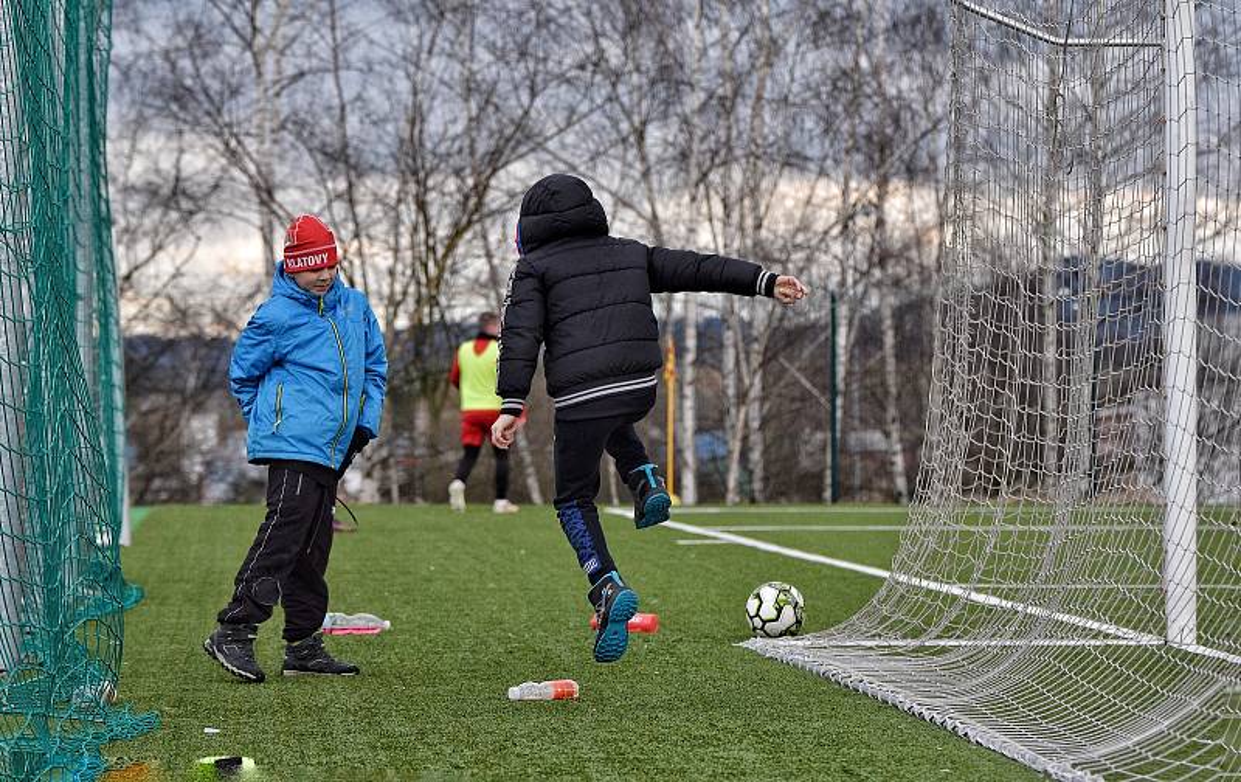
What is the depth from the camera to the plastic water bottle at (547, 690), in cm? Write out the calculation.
Opposite edges: (507, 692), (579, 689)
Real size across the line of sight ≈ 22.9 cm
Size in the image = √((579 − 507)² + (692 − 689)²) = 72 px
Focal length ≈ 2960 px
Depth = focal length × real size / size in the image = 2960 × 22.9 / 72 = 941.4 cm
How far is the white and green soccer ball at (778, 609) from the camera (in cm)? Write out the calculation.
Opposite edges: (744, 609), (804, 609)
Real size across the line of sight ≈ 24.5 cm
Size in the image = 804 − 744 = 60 px
Depth = focal length × real size / size in the image = 2960 × 24.5 / 60 = 1208.7 cm
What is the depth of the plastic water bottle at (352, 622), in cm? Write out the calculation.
Opposite edges: (322, 624), (391, 624)
Real size across the line of sight ≈ 28.9 cm
Size in the image = 391 − 322 = 69 px
Depth = focal length × real size / size in the image = 2960 × 28.9 / 69 = 1239.8 cm
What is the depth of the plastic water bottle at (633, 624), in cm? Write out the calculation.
Opposite edges: (589, 623), (659, 623)
Real size across the line of sight ≈ 29.6 cm
Size in the image = 659 − 589 = 70 px
Depth = focal length × real size / size in the image = 2960 × 29.6 / 70 = 1251.7 cm
